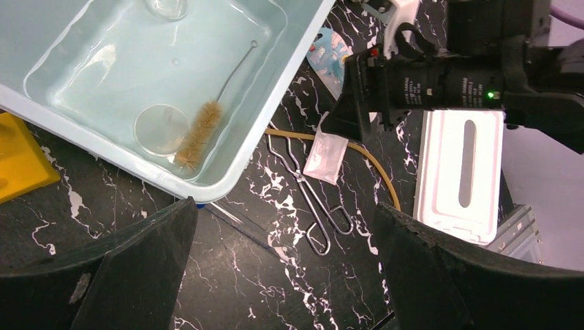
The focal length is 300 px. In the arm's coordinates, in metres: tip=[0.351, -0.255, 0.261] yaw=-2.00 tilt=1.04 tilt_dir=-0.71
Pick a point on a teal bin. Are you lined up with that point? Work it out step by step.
Teal bin: pixel (228, 175)
Spot straight below the gripper: (198, 199)
Offset right in the picture ~ -0.002 m
Offset up in the picture ~ 0.020 m
Picture right, in the arm's axes = (cos(yaw), sin(yaw)) = (cos(-2.00), sin(-2.00)) = (-0.416, -0.909)
Picture up, in the arm's axes = (-sin(yaw), cos(yaw)) = (0.909, -0.416)
Move = offset right * picture right + offset up * picture up = -0.002 * (-0.416, -0.909) + 0.020 * (0.909, -0.416) = (0.019, -0.007) m
Goal = tip + move = (0.351, -0.255) + (0.019, -0.007) = (0.370, -0.262) m
Distance to move = sqrt(0.019**2 + (-0.007)**2) = 0.02025 m
Lined up (within 0.02 m)? 0.02025 >= 0.02, so no
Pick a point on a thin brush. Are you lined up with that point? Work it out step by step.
Thin brush: pixel (202, 130)
Spot straight below the gripper: (198, 199)
Offset right in the picture ~ -0.002 m
Offset up in the picture ~ 0.082 m
Picture right, in the arm's axes = (cos(yaw), sin(yaw)) = (cos(-2.00), sin(-2.00)) = (-0.416, -0.909)
Picture up, in the arm's axes = (-sin(yaw), cos(yaw)) = (0.909, -0.416)
Move = offset right * picture right + offset up * picture up = -0.002 * (-0.416, -0.909) + 0.082 * (0.909, -0.416) = (0.075, -0.032) m
Goal = tip + move = (0.351, -0.255) + (0.075, -0.032) = (0.426, -0.287) m
Distance to move = sqrt(0.075**2 + (-0.032)**2) = 0.082 m
Lined up (within 0.02 m)? 0.082 >= 0.02, so no
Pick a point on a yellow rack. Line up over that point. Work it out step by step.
Yellow rack: pixel (17, 158)
Spot straight below the gripper: (198, 199)
Offset right in the picture ~ -0.173 m
Offset up in the picture ~ 0.040 m
Picture right, in the arm's axes = (cos(yaw), sin(yaw)) = (cos(-2.00), sin(-2.00)) = (-0.416, -0.909)
Picture up, in the arm's axes = (-sin(yaw), cos(yaw)) = (0.909, -0.416)
Move = offset right * picture right + offset up * picture up = -0.173 * (-0.416, -0.909) + 0.040 * (0.909, -0.416) = (0.108, 0.141) m
Goal = tip + move = (0.351, -0.255) + (0.108, 0.141) = (0.459, -0.114) m
Distance to move = sqrt(0.108**2 + 0.141**2) = 0.178 m
Lined up already (within 0.02 m)? 0.178 >= 0.02, so no
